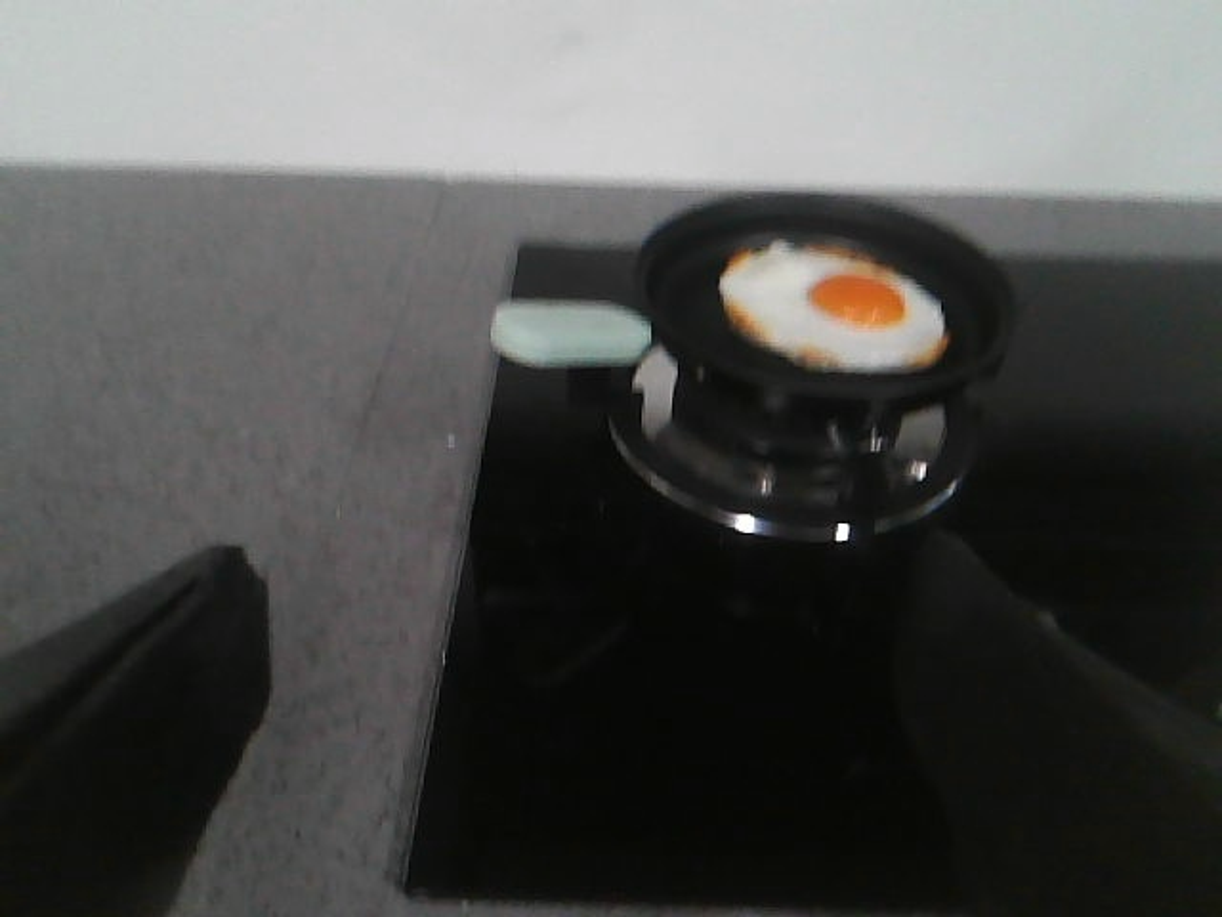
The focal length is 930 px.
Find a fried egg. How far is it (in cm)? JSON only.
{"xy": [825, 306], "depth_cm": 41.0}
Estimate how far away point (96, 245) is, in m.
0.584
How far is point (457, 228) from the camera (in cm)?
61.6
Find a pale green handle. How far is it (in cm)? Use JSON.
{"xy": [537, 333], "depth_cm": 33.1}
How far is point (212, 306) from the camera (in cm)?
53.7
